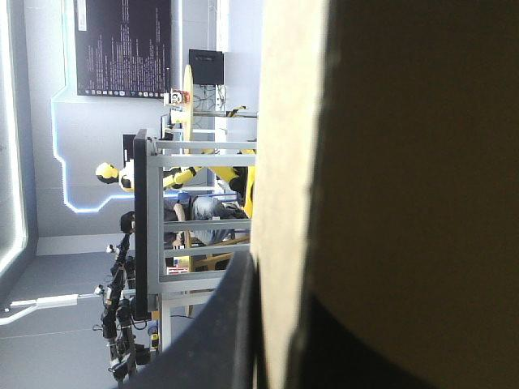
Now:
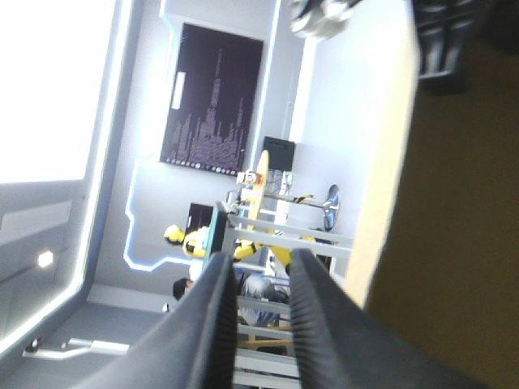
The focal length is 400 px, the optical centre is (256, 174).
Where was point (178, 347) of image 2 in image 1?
on the gripper
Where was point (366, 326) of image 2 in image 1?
on the gripper
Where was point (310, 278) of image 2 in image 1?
on the gripper
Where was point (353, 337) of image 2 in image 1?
on the gripper
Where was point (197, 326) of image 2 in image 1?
on the gripper
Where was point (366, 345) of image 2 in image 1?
on the gripper
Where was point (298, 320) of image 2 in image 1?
on the gripper
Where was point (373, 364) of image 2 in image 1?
on the gripper
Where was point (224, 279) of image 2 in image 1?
on the gripper
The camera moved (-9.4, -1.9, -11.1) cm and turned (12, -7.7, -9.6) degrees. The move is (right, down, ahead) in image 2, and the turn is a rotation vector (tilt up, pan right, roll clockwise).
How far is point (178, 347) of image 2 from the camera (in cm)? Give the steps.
Same point in image 1: it moves with the camera, so can't triangulate
Depth ≈ 7.1 cm
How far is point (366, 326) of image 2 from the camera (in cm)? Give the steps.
Same point in image 1: it moves with the camera, so can't triangulate
Depth ≈ 7.7 cm
